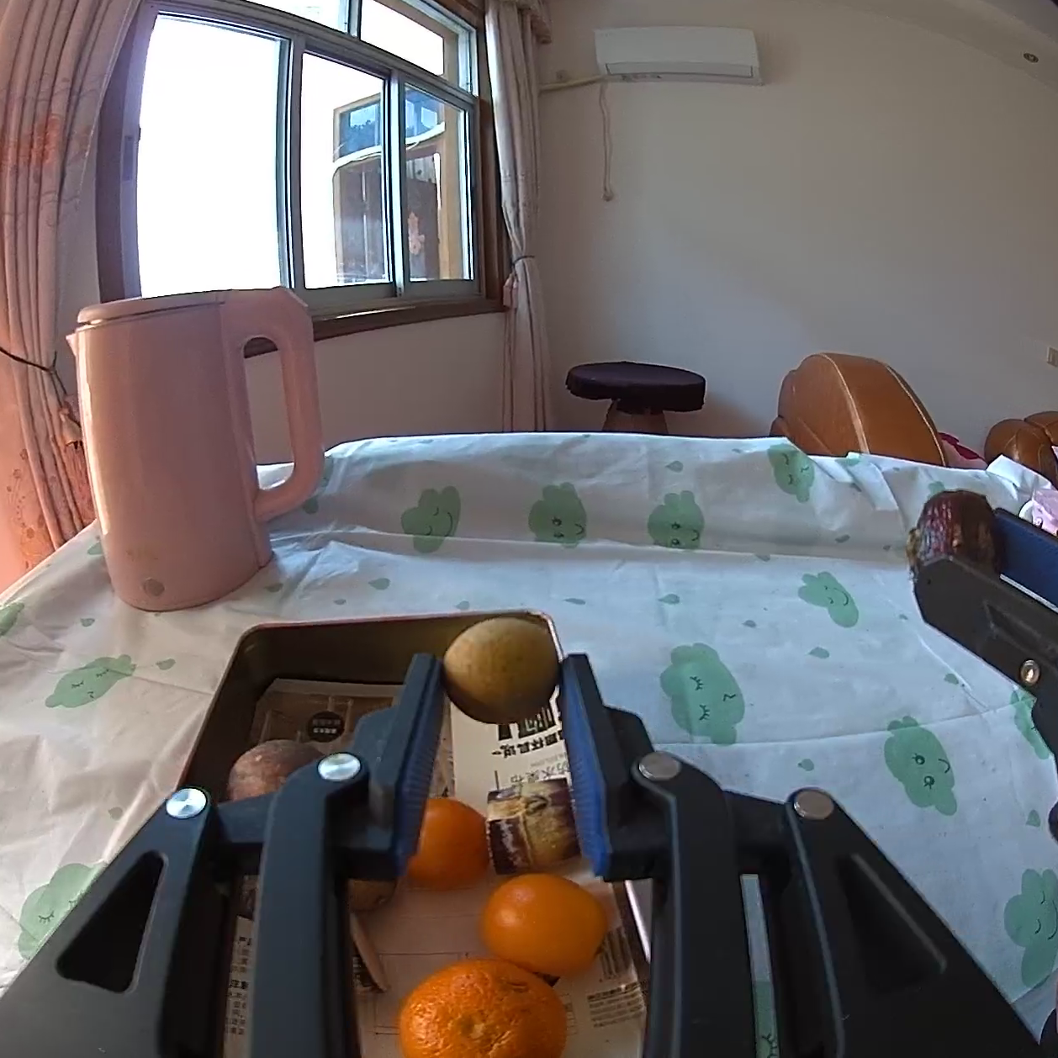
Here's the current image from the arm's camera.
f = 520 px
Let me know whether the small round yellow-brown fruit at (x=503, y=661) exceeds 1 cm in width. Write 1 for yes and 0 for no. 1
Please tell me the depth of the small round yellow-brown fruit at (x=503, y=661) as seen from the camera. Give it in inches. Roughly 4.4 in
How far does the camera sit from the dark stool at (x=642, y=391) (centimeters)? Roughly 190.9 cm
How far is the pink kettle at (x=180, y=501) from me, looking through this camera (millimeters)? Roughly 294 mm
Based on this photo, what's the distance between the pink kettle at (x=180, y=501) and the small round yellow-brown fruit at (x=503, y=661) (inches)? Roughly 11.3 in
